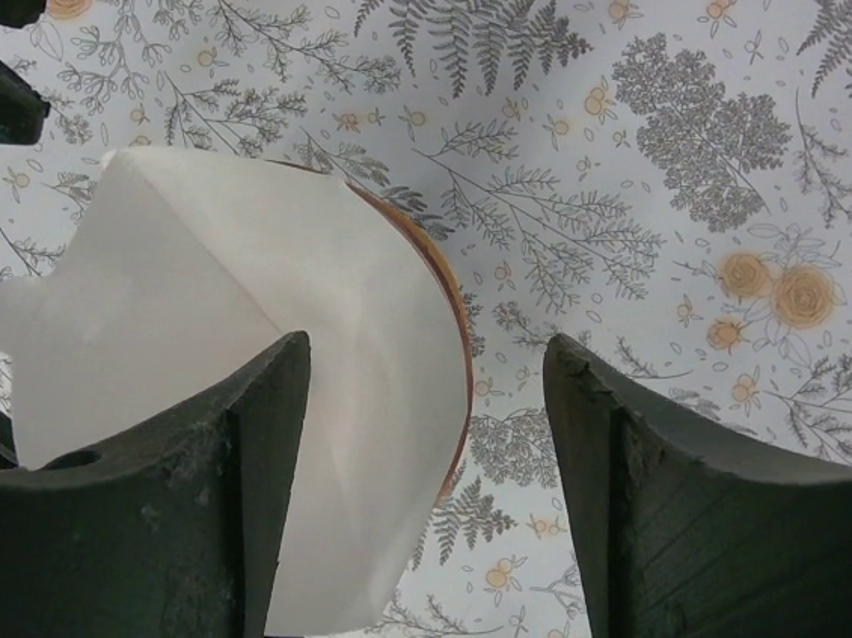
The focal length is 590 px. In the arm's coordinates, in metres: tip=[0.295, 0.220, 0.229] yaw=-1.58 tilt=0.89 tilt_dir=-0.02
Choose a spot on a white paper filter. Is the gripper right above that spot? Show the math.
White paper filter: pixel (202, 254)
Spot straight below the gripper: (424, 347)
Error right in the picture ≈ -0.052 m
Error up in the picture ≈ 0.025 m
Picture right, in the arm's axes = (cos(yaw), sin(yaw)) = (cos(-1.58), sin(-1.58)) = (-0.009, -1.000)
Picture up, in the arm's axes = (-sin(yaw), cos(yaw)) = (1.000, -0.009)
Move = error right * picture right + error up * picture up = -0.052 * (-0.009, -1.000) + 0.025 * (1.000, -0.009) = (0.025, 0.052) m
New position = tip + move = (0.295, 0.220) + (0.025, 0.052) = (0.320, 0.272) m
Length of the move = sqrt(0.025^2 + 0.052^2) = 0.058 m
Lined up (within 0.02 m)? 0.058 >= 0.02, so no
